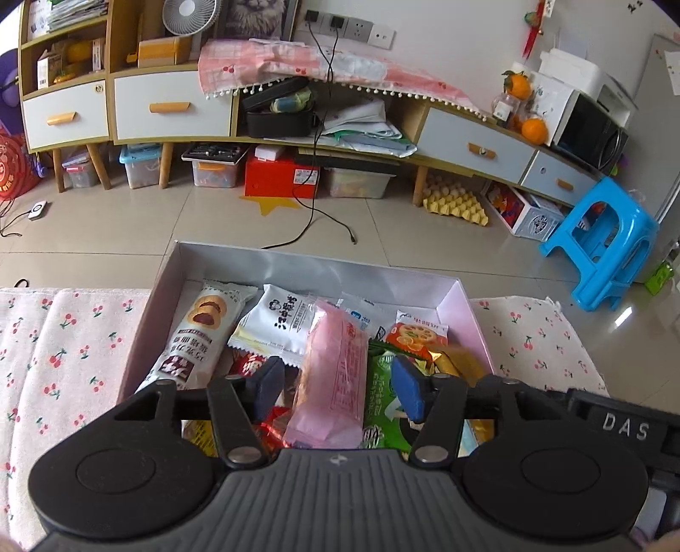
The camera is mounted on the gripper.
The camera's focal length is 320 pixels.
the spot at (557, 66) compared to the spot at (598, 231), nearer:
the spot at (557, 66)
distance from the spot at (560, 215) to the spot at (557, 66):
62.8 centimetres
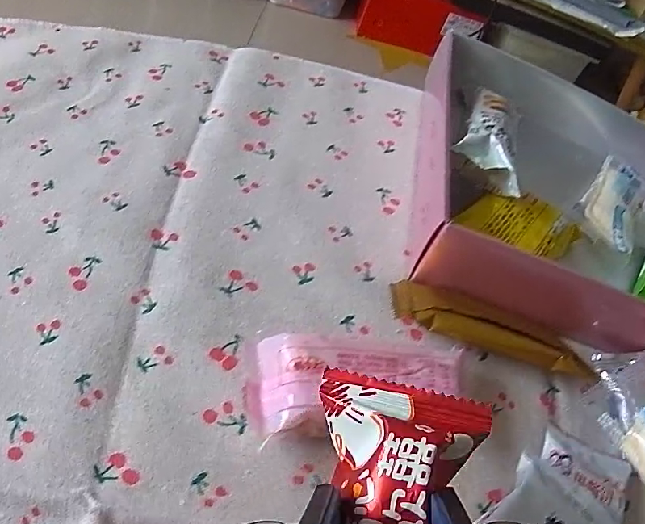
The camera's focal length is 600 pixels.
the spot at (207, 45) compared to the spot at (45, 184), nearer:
the spot at (45, 184)
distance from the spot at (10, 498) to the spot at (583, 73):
133.3 centimetres
